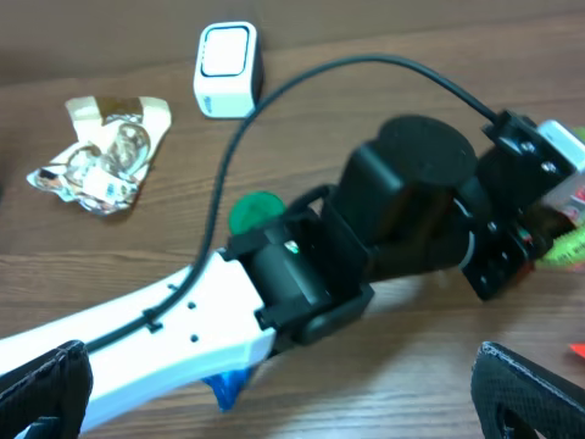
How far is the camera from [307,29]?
25.49 inches

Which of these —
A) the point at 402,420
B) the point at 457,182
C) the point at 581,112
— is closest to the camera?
the point at 457,182

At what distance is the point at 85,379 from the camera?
9.2cm

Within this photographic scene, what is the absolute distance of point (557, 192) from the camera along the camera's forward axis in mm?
253

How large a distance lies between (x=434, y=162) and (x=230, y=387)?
31.3 cm

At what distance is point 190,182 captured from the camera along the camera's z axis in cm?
57.5

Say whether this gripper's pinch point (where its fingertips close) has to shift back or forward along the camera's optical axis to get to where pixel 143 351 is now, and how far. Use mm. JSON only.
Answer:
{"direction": "forward", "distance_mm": 102}

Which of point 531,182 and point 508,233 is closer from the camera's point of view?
point 531,182

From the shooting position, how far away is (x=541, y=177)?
9.88 inches

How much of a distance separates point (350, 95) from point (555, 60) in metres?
0.29

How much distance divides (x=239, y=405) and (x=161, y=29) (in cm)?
60.1

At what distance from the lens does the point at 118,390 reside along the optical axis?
7.33 inches

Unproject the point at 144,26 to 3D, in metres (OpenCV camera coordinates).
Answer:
(-0.252, -0.329, 0.659)

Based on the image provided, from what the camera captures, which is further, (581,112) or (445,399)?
(581,112)

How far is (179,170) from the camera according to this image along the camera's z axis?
0.59 meters

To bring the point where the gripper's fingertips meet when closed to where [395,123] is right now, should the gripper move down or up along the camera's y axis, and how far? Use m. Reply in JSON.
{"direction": "up", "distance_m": 0.088}

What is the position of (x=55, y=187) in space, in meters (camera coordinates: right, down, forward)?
(-0.344, -0.047, 0.559)

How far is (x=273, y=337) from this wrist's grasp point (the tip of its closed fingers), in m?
0.13

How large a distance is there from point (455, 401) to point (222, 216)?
0.35 metres

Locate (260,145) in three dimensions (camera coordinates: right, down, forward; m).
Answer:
(-0.048, -0.109, 0.585)

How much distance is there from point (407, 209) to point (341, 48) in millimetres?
521

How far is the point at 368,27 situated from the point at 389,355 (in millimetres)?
503

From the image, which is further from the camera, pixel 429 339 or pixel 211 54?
pixel 211 54

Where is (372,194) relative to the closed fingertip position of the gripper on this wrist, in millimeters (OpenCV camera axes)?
(45, -47, 112)

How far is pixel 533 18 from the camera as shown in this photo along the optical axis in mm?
607

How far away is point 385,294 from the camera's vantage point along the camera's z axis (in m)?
0.45

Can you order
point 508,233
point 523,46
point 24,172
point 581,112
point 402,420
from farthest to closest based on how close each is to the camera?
point 24,172 > point 523,46 > point 581,112 > point 402,420 > point 508,233
